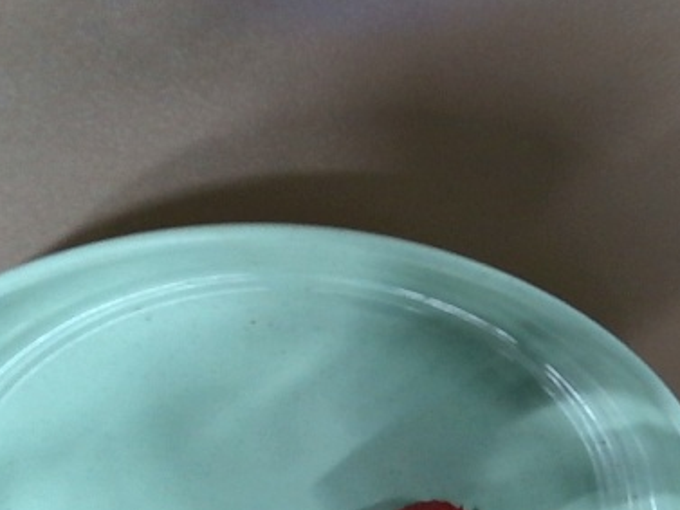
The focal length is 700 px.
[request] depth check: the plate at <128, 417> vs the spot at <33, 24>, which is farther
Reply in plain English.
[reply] Probably the plate at <128, 417>.
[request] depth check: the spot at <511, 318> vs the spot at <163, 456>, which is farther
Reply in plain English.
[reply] Probably the spot at <163, 456>.
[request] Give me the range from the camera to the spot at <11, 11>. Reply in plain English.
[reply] I'd say 13.0 centimeters.
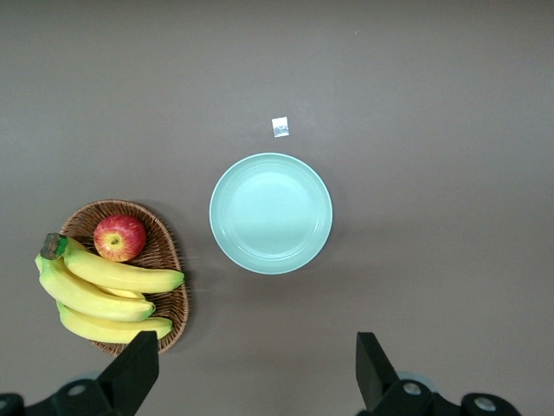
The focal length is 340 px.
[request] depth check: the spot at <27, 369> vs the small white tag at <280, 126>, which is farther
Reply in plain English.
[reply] Probably the spot at <27, 369>.
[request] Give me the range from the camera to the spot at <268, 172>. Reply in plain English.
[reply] I'd say 55.0 centimeters.
